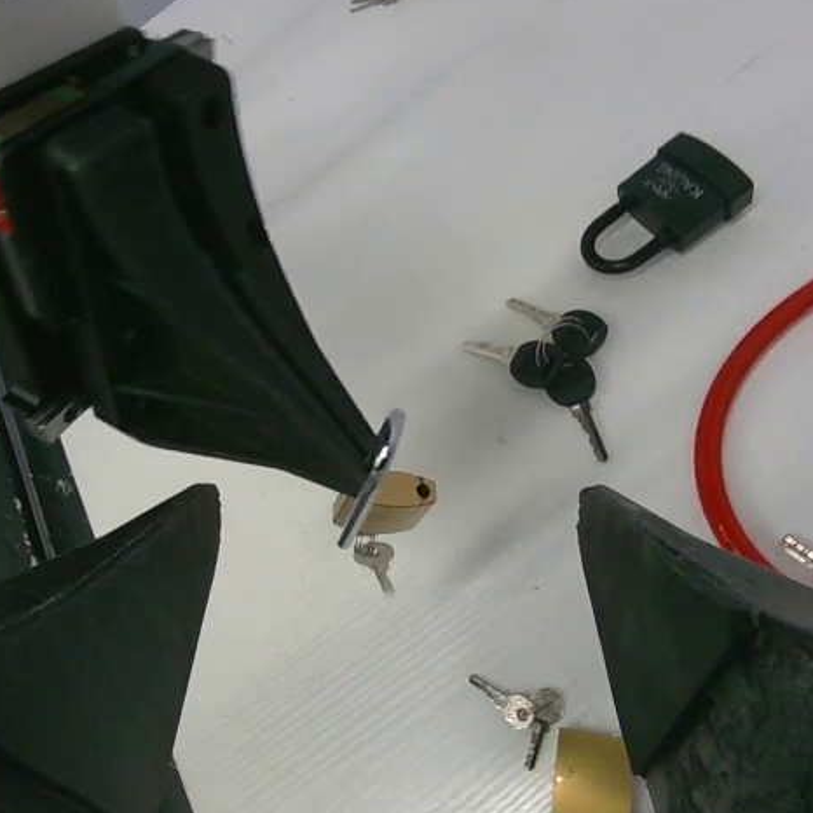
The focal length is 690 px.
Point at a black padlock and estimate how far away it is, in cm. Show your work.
Position in the image: (688, 189)
Edges: (600, 271), (725, 157)
Apparent size = √((725 - 600)² + (271 - 157)²) = 169 px
Actual size ≈ 8.6 cm
Distance = focal length · actual size / apparent size = 690 · 8.6 / 169 = 35.1 cm
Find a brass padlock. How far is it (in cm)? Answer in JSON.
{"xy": [405, 499], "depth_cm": 22.3}
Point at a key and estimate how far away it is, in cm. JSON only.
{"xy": [573, 386], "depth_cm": 35.8}
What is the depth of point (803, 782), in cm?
6.7
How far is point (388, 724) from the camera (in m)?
0.323
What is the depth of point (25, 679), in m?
0.072
